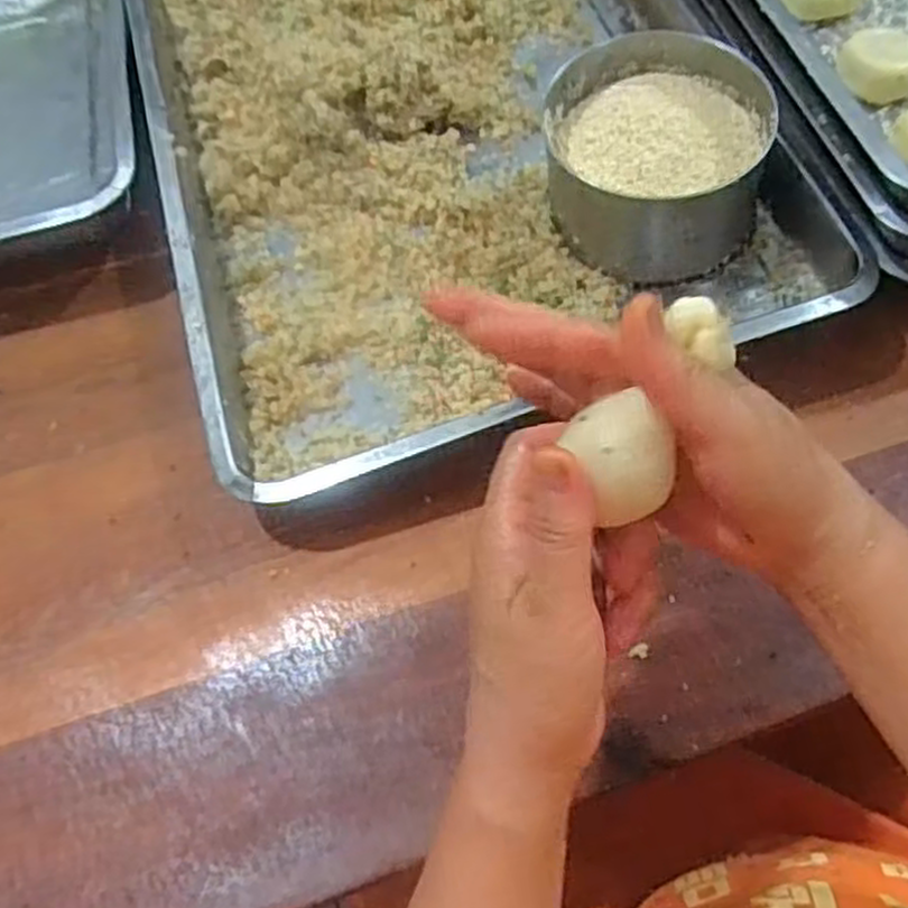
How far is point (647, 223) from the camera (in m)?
0.525
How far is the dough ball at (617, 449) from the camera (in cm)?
30.8
